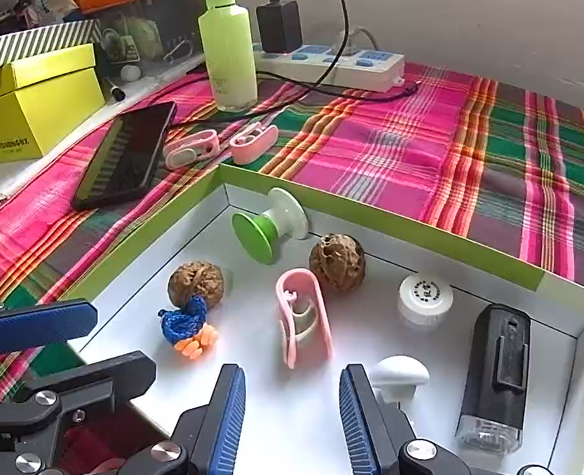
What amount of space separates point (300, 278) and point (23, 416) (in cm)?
14.2

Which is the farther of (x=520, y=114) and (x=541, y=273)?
(x=520, y=114)

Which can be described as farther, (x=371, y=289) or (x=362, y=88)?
(x=362, y=88)

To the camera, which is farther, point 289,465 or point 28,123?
point 28,123

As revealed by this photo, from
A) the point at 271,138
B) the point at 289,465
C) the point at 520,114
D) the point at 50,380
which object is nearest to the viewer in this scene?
the point at 50,380

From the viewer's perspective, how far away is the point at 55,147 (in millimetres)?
422

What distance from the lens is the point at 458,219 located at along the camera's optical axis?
0.783 ft

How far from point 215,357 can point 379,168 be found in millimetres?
184

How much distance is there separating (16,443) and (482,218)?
0.269 meters

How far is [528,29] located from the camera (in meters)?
0.413

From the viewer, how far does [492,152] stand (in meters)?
0.298

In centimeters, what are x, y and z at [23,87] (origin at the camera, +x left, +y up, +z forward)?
(31.1, 18.6, 35.6)

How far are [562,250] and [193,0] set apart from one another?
2.054 feet

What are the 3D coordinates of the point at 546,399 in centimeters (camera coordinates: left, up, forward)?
(-12.1, -7.2, 14.4)

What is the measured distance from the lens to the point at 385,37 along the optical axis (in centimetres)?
53.5

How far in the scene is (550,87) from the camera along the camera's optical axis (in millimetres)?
443

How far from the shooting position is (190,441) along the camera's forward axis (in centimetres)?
7.8

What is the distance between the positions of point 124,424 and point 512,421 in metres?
0.175

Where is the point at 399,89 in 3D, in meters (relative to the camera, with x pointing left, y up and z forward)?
(-0.118, 0.167, 0.404)

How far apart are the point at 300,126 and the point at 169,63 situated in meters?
0.354

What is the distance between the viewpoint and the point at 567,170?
0.277 m

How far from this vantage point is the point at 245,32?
0.349m

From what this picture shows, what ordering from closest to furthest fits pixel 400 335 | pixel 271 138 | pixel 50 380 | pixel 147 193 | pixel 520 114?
pixel 50 380 → pixel 400 335 → pixel 147 193 → pixel 271 138 → pixel 520 114
